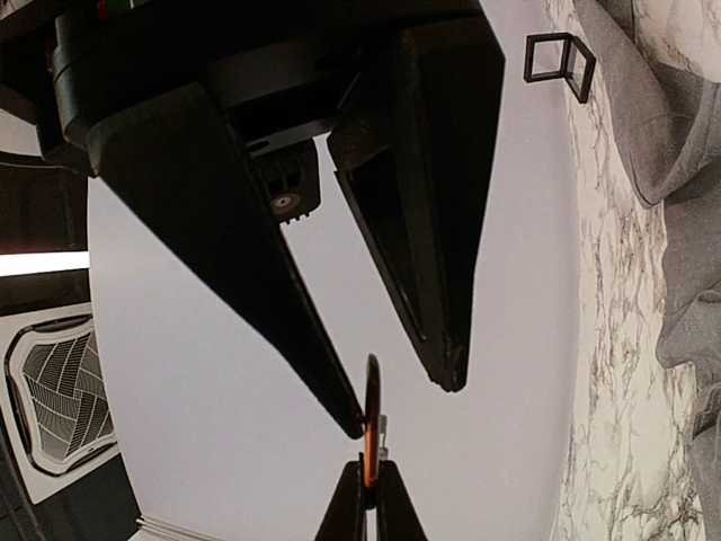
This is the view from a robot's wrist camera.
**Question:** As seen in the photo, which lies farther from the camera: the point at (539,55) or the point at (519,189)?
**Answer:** point at (519,189)

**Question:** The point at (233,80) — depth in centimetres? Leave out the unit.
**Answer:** 5.0

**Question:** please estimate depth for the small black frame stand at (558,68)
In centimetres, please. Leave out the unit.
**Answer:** 43.7

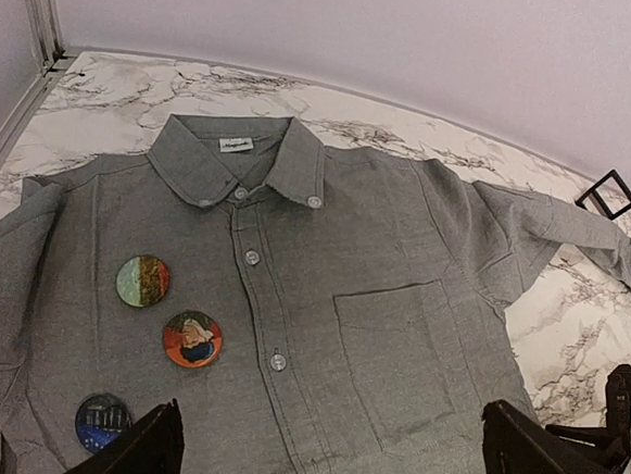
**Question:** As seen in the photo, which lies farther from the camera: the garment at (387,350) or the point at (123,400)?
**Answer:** garment at (387,350)

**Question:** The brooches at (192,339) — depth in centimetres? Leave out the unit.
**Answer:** 25.6

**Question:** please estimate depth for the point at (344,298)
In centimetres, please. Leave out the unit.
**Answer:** 30.6

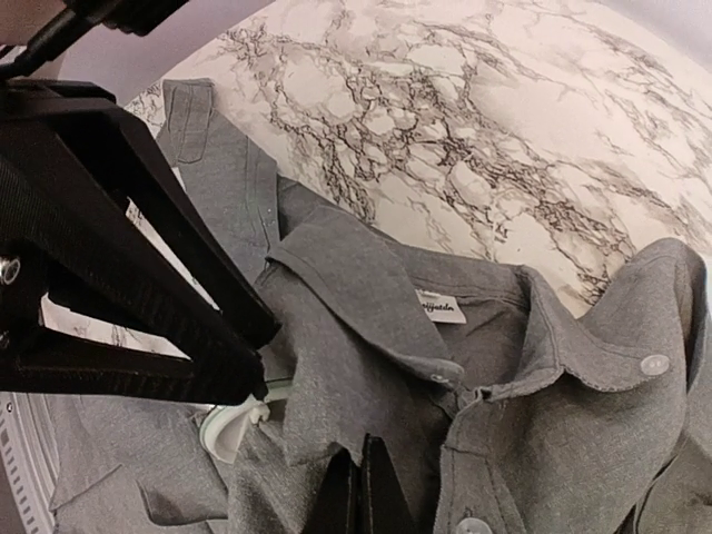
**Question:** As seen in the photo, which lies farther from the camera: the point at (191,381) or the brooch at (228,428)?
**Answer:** brooch at (228,428)

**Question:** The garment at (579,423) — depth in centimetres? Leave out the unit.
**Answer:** 13.5

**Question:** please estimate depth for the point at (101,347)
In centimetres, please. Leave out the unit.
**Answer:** 8.2

